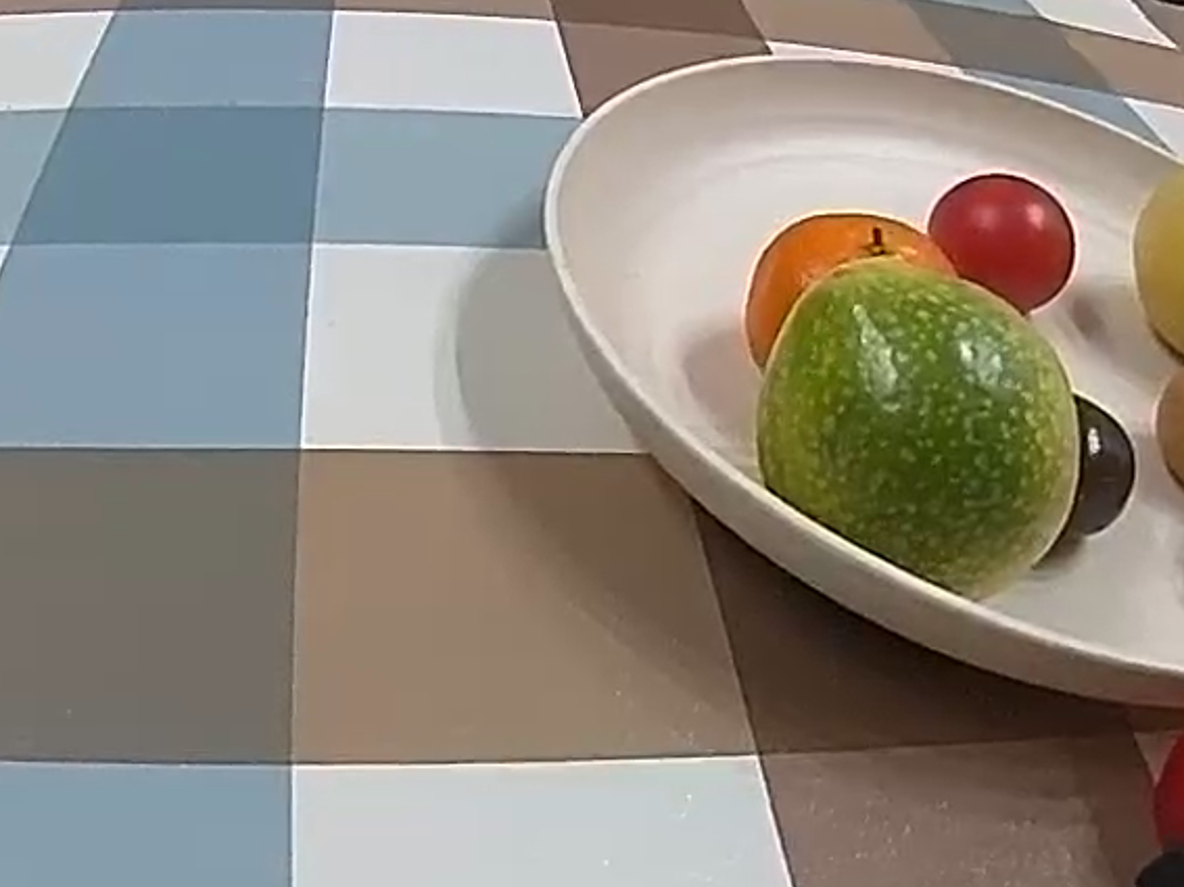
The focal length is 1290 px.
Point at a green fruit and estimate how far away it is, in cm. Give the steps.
Pixel: (917, 420)
Opposite edges: (777, 346), (1074, 495)
Apparent size = √((1074 − 777)² + (495 − 346)²) = 332 px
Actual size ≈ 4.9 cm
Distance from the camera = focal length × actual size ÷ apparent size = 1290 × 4.9 ÷ 332 = 19.0 cm
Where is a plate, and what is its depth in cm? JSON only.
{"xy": [673, 186], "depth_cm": 27.7}
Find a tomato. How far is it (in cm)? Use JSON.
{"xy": [999, 224], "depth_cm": 25.7}
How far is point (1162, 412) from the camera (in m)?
0.24
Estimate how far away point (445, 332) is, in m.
0.25
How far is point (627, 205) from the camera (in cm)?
26.2
